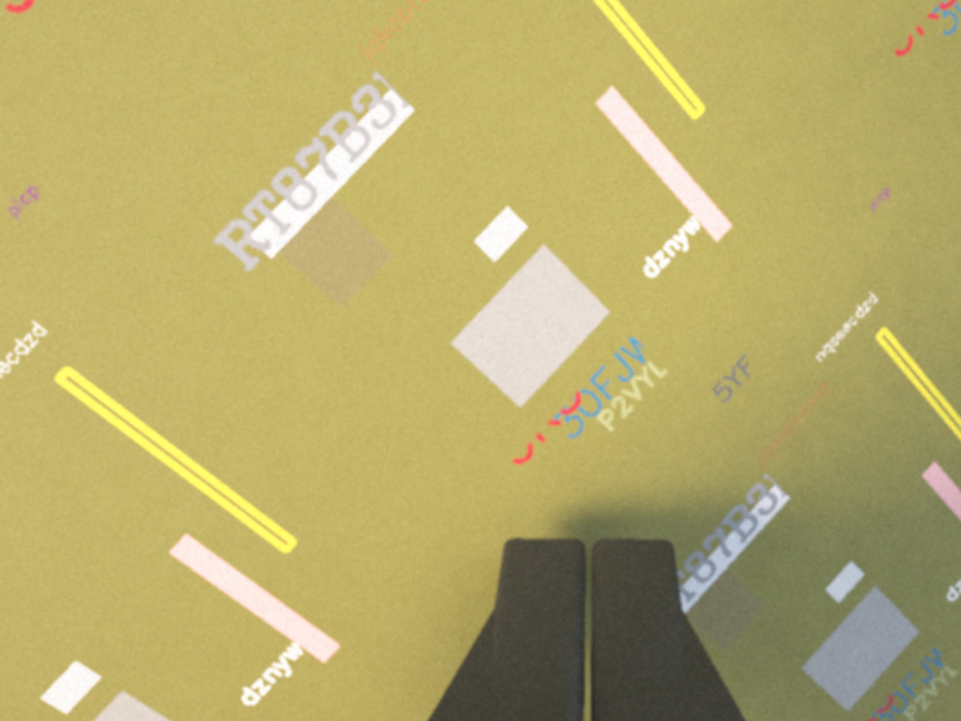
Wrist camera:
The along-axis distance from the fingertips to the spot at <692, 15> works out to 1 inch.
In this image, the spot at <894, 166> sits on the gripper's right.
To center on the spot at <692, 15>, the arm must translate right.
The forward offset of the spot at <894, 166> from the gripper's fingertips along the gripper's axis is 1 inch.
In the wrist camera image, the vertical offset of the box @ <563, 336> from the gripper's pointing line is 1 inch up.
Aligning the fingers with the spot at <692, 15>, as seen in the wrist camera, takes a vertical move of 2 inches up.
In image space, the end effector points at the spot at <894, 166> after moving up.
